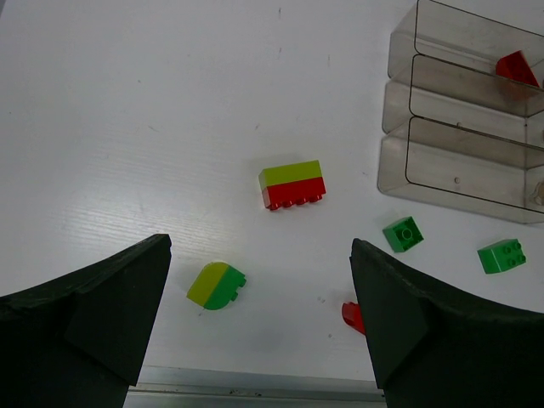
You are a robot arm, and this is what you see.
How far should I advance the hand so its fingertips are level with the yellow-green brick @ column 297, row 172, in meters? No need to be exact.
Around 0.18 meters forward.

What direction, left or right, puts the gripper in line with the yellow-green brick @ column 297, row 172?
I'm going with right.

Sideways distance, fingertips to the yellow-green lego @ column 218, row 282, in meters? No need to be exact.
Roughly 0.05 meters to the left for the yellow-green lego @ column 218, row 282.

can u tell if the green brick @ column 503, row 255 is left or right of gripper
Right for the green brick @ column 503, row 255.

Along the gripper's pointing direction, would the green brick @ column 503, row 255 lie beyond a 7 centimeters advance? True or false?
true

